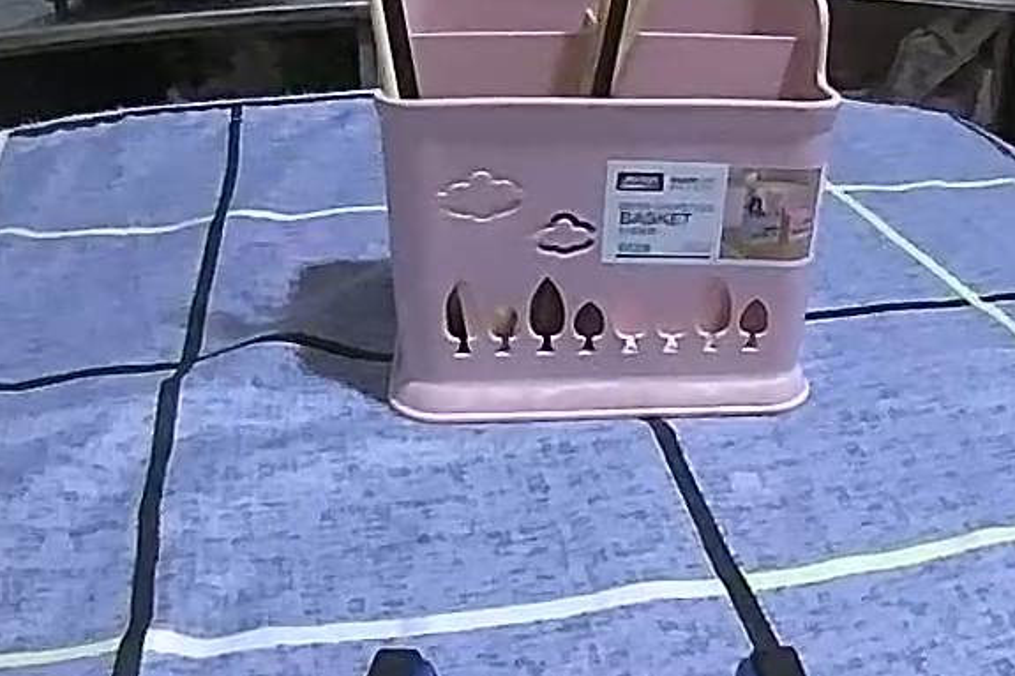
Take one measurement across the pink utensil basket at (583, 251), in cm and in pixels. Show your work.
Real size ≈ 13.8 cm
Edges: (385, 191), (818, 191)
Size in the image = 818 - 385 = 433 px
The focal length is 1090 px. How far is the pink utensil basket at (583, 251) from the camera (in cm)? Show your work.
Distance = focal length × real size / size in the image = 1090 × 13.8 / 433 = 34.7 cm
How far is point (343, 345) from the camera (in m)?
0.399
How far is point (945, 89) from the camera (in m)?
1.646
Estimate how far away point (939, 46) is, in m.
1.504
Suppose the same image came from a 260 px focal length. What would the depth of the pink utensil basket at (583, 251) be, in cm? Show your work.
Distance = focal length × real size / size in the image = 260 × 13.8 / 433 = 8.3 cm
